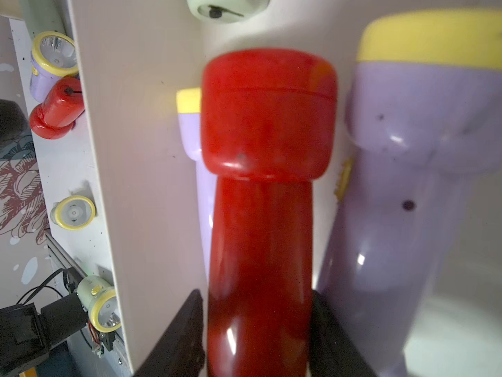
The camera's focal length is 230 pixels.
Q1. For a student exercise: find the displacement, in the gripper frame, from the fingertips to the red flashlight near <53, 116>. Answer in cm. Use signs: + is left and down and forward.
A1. [+25.3, -1.2, +22.3]

